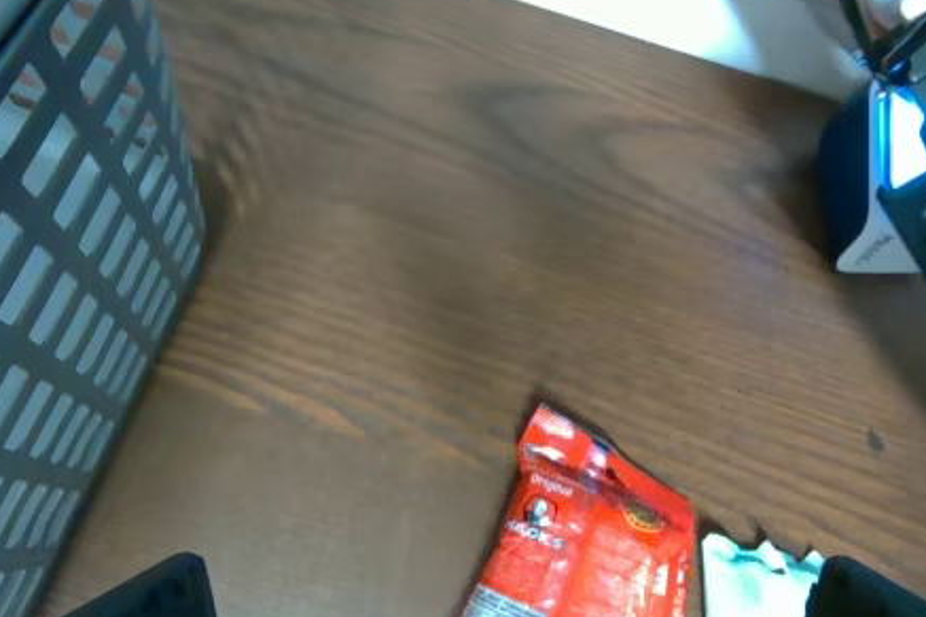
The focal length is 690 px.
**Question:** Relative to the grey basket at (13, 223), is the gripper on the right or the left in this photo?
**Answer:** right

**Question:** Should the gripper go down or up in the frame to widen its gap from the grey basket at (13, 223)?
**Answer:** down

